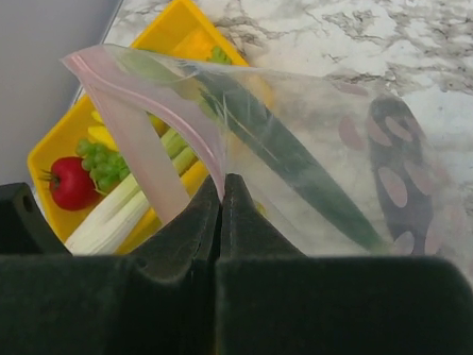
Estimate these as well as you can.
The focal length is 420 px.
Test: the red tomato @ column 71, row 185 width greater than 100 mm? No.
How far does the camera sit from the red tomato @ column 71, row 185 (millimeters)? Close to 602 mm.
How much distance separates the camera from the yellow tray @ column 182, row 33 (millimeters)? About 656 mm.
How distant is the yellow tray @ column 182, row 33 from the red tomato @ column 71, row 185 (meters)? roughly 0.283 m
